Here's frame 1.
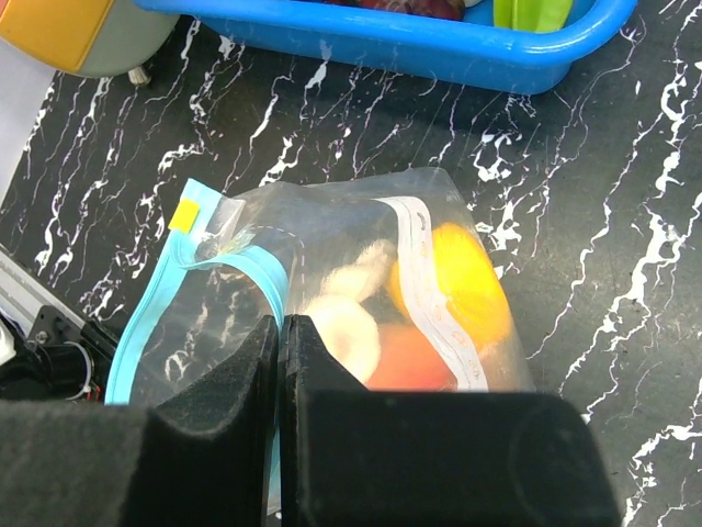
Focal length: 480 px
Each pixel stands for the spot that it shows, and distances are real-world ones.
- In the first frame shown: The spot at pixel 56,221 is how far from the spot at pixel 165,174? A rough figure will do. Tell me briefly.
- Roughly 7 in in a straight line.
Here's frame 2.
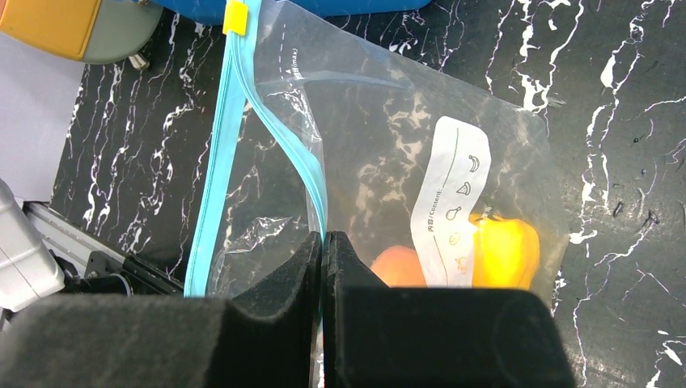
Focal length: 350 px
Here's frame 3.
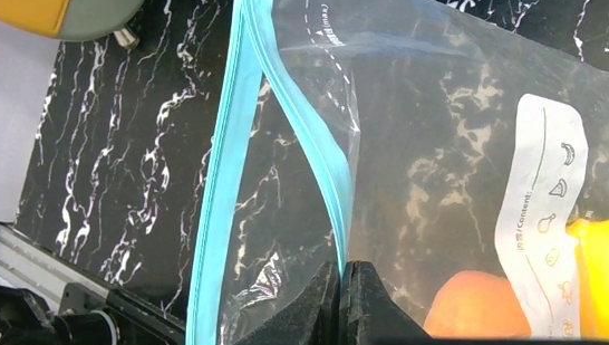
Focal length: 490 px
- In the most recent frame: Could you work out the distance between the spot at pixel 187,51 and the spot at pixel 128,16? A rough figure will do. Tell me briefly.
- roughly 3 in
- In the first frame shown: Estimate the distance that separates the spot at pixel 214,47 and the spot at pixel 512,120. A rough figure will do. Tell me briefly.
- Close to 13 in.
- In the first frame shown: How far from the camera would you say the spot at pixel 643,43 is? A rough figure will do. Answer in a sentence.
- I'd say 15 in.
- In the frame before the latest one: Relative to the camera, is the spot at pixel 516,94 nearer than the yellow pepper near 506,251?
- no
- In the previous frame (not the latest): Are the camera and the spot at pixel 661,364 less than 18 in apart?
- yes
